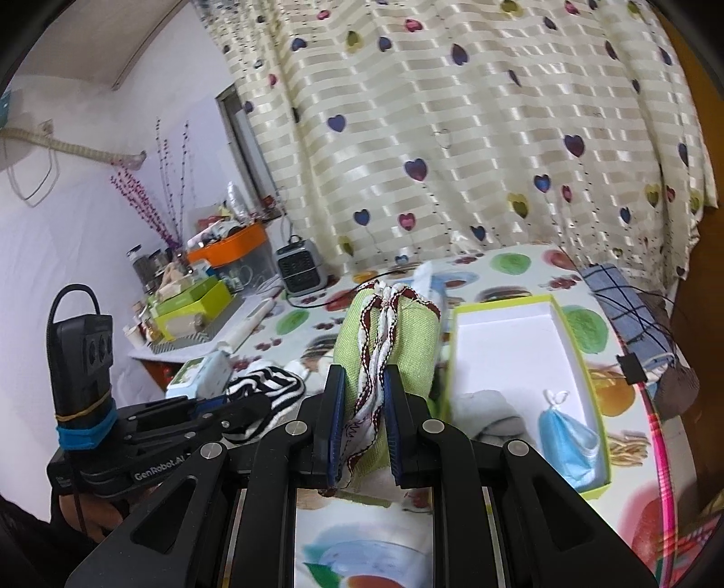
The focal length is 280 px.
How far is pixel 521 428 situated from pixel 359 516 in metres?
0.163

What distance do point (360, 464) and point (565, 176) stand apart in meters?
0.789

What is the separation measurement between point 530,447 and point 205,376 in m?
0.474

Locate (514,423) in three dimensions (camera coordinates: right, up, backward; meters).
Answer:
(0.129, -0.101, -0.192)

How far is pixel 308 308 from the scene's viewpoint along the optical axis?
25.10 inches

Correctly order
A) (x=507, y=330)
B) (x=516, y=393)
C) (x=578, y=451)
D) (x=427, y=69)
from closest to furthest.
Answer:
(x=578, y=451) → (x=516, y=393) → (x=507, y=330) → (x=427, y=69)

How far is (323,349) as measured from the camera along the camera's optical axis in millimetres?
468

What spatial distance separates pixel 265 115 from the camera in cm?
60.9

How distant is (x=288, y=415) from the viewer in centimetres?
18.3

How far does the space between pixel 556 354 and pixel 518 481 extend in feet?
0.990

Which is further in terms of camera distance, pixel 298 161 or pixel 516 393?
pixel 298 161

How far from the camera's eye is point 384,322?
0.418 ft

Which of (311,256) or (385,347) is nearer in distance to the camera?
(385,347)

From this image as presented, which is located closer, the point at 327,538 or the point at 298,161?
the point at 327,538

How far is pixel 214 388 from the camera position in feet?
1.378

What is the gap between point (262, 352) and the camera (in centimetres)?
52.9

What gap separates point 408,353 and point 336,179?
0.689 metres

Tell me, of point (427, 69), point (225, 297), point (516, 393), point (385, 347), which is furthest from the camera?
point (225, 297)

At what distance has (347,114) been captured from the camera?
60.7 cm

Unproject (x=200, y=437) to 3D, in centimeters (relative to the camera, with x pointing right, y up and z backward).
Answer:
(-9.2, -7.7, -12.8)

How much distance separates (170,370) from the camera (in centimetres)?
96.4

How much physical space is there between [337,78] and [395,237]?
481 mm

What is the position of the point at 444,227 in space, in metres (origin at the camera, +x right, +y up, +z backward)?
(0.234, 0.212, -0.732)
